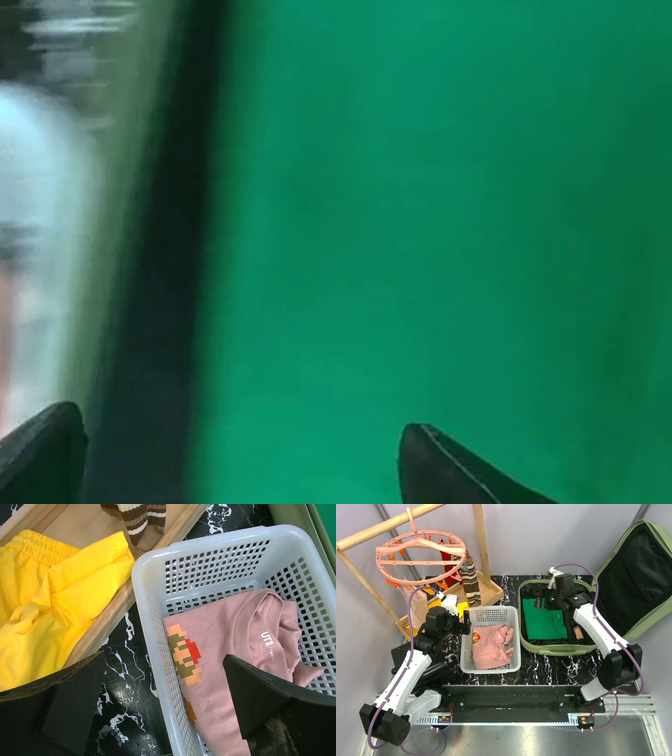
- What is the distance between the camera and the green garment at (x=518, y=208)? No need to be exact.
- about 27 centimetres
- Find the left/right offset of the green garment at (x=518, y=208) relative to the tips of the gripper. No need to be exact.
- 10 centimetres right
